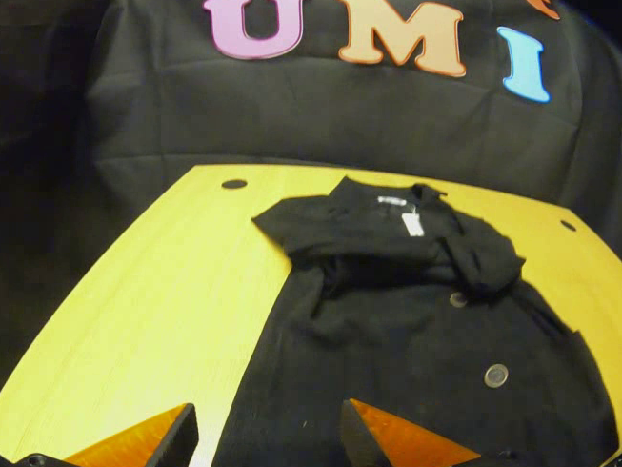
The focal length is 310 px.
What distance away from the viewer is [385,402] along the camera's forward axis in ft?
0.597

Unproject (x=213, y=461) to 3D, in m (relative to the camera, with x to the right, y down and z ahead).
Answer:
(-0.057, 0.163, 0.132)

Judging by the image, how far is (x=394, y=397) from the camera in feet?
0.608

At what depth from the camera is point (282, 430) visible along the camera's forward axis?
0.160 m

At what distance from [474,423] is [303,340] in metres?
0.164

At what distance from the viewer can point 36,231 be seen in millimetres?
491

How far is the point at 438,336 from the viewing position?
0.238m

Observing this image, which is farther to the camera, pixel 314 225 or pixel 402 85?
pixel 402 85

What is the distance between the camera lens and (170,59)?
678 millimetres

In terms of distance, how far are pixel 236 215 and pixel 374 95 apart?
0.542 m

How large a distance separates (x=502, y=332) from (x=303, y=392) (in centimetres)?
20.7

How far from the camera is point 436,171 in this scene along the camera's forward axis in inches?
31.28

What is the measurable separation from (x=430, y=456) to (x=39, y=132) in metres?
0.865

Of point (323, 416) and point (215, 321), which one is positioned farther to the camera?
point (215, 321)

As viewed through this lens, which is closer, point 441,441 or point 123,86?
point 441,441

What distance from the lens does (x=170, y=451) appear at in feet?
0.246

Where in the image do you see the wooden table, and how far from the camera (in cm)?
(153, 314), 25.7 cm

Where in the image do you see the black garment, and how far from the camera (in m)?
(411, 352), 0.224 m

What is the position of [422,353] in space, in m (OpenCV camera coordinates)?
(0.097, 0.108, 0.223)
